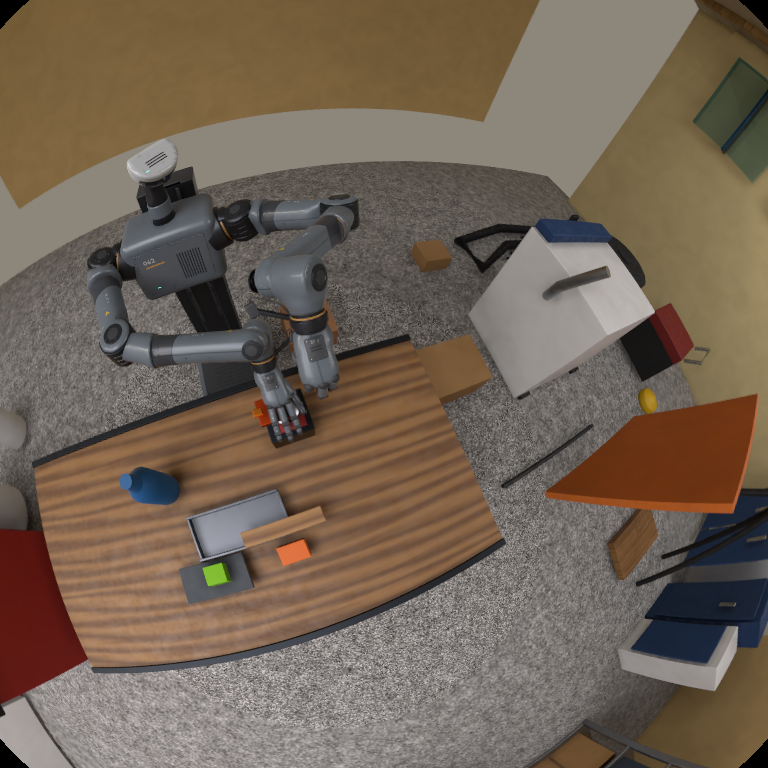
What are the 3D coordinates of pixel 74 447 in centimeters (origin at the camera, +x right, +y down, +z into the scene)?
(-109.2, 22.4, 71.3)

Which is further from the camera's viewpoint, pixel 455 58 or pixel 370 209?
pixel 455 58

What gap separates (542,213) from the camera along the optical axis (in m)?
3.38

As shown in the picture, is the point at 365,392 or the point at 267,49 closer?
the point at 365,392

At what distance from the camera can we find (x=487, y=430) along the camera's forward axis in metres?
2.02

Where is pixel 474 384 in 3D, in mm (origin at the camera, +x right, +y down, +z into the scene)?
(542, 3, 1836)

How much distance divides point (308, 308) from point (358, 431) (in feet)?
1.91

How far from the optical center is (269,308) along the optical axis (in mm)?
2036

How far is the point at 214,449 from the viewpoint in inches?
33.85

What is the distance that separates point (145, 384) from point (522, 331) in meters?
2.48

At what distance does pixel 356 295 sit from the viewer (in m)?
2.21

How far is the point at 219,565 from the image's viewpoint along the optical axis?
2.237ft

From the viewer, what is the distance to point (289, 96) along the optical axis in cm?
313.8

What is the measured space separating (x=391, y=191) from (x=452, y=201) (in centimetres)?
68.1

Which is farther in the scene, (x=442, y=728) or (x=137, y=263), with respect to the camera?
(x=442, y=728)

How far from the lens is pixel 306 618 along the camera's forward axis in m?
0.72

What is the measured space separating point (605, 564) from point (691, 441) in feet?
4.66

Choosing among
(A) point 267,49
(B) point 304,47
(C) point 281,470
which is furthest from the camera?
(B) point 304,47

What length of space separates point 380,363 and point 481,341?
1.44m

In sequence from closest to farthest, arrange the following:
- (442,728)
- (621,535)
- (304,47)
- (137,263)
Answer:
(137,263), (442,728), (621,535), (304,47)

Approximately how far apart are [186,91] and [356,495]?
5.20 m

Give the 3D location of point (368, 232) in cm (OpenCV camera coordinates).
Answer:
(-13.4, -130.6, 250.3)

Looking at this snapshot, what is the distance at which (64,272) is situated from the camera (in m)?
1.76
